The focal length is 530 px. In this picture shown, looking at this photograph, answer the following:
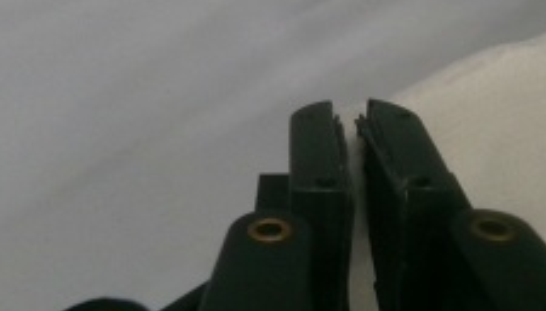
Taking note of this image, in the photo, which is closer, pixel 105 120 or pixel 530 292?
pixel 530 292

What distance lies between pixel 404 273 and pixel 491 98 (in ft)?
0.20

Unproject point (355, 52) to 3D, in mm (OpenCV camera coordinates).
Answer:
(29, -36, 183)

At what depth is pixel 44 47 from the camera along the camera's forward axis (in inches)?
6.66

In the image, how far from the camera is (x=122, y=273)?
0.14 metres

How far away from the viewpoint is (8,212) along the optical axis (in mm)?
145

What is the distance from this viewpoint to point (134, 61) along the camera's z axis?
6.71 inches

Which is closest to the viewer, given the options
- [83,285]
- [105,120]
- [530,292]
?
[530,292]

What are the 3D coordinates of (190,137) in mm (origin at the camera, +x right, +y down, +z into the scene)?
(-25, -6, 161)

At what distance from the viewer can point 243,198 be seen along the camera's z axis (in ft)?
0.50

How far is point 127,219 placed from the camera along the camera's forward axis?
0.484 feet

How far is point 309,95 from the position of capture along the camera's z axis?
0.17 metres

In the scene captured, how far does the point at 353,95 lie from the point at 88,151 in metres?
0.08

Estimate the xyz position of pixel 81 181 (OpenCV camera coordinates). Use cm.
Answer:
(-5.4, 0.7, 15.1)

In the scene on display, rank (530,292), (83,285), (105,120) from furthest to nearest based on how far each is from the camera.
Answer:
(105,120) > (83,285) > (530,292)

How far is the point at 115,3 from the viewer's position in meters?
0.18

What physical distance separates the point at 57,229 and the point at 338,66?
10.0 cm

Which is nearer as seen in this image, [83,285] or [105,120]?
[83,285]

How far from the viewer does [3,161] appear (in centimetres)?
15.1

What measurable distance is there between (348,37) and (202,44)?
51 mm

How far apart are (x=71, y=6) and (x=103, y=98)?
0.04 m
